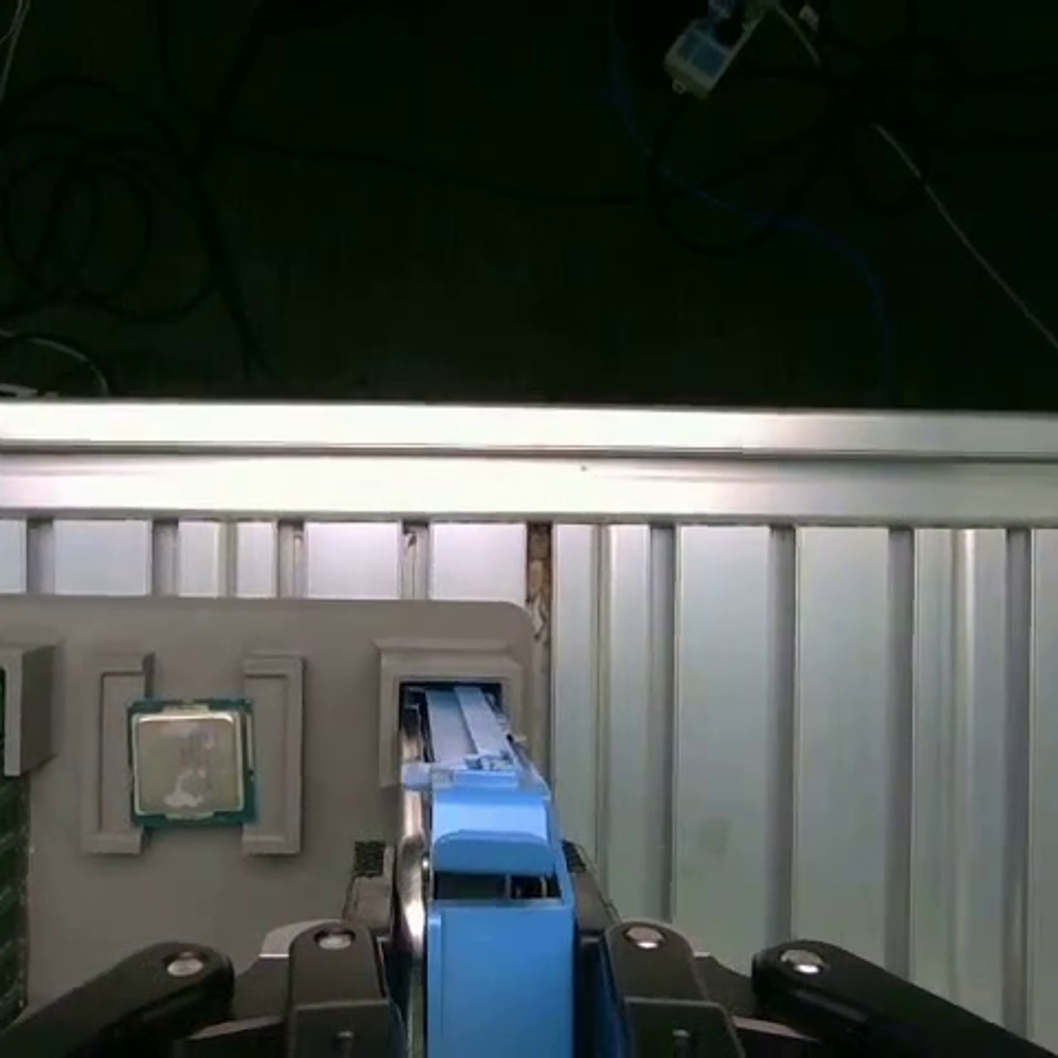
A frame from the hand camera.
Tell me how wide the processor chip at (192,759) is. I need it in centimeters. 3.6 centimetres
